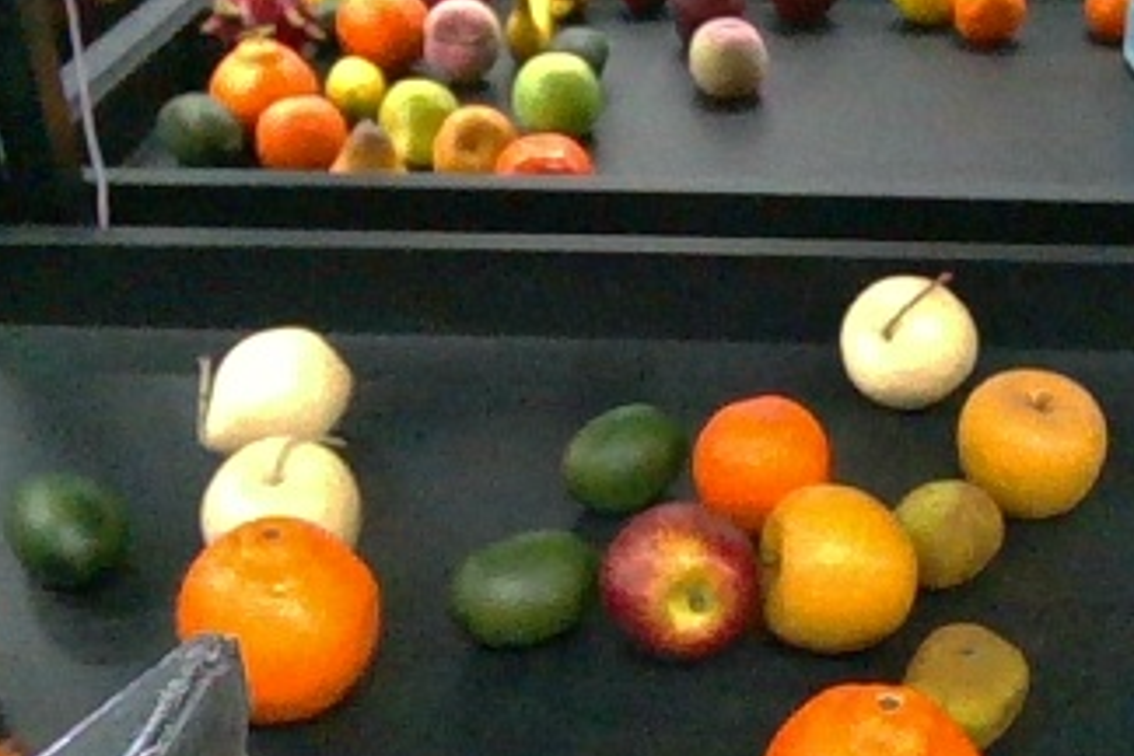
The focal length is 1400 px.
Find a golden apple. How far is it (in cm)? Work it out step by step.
Location: (1034, 442)
Endpoints: (957, 444), (1107, 444)
Size in the image = 1107 - 957 = 150 px
Real size ~ 8.4 cm
Depth = focal length * real size / size in the image = 1400 * 8.4 / 150 = 78.4 cm
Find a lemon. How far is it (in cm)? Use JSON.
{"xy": [838, 561], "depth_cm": 68.7}
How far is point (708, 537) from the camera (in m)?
0.695
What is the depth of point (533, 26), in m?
1.435
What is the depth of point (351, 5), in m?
1.423
